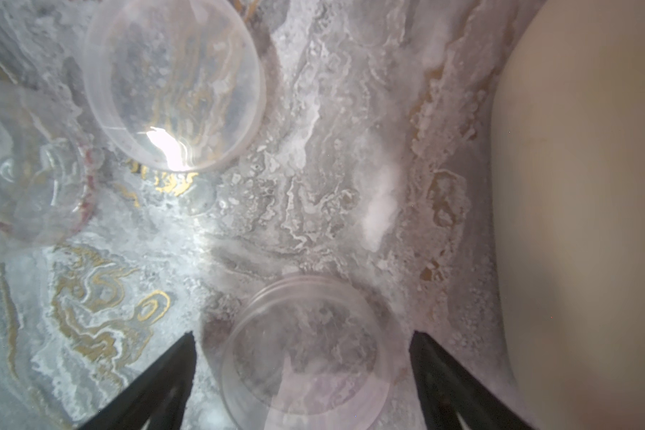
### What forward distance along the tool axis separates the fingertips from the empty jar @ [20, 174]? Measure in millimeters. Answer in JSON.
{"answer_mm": 23}

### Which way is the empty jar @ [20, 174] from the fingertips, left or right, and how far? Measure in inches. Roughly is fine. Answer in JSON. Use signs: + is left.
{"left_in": 4}

